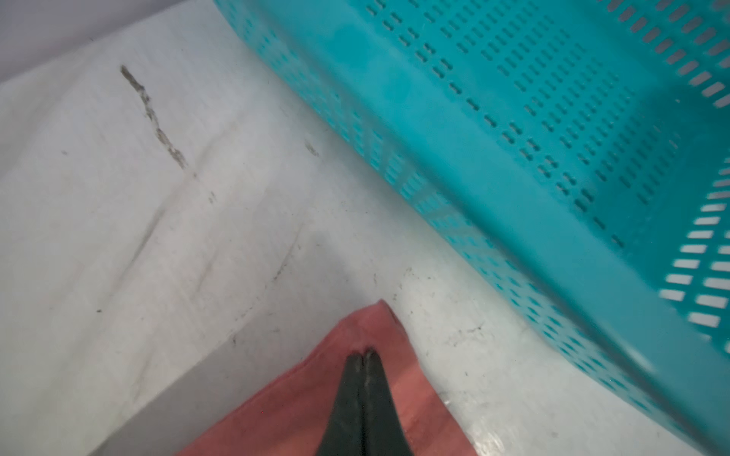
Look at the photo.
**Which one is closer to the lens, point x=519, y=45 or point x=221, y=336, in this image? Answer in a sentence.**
Between point x=519, y=45 and point x=221, y=336, the one that comes first in depth is point x=221, y=336.

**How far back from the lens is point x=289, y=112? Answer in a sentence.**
From the viewpoint of this photo, point x=289, y=112 is 15.6 cm away.

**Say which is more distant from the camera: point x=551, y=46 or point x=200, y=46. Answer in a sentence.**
Of point x=551, y=46 and point x=200, y=46, the one farther from the camera is point x=551, y=46.

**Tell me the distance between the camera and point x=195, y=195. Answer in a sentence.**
Seen from the camera, point x=195, y=195 lies at a depth of 14.1 cm.

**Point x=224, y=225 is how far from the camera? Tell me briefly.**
The camera's distance to point x=224, y=225 comes out to 13.9 cm.

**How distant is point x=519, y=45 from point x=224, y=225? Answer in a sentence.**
In the real scene, point x=224, y=225 and point x=519, y=45 are separated by 22.8 cm, point to point.

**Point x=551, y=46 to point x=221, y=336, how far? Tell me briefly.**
Between point x=551, y=46 and point x=221, y=336, the distance is 27.8 cm.

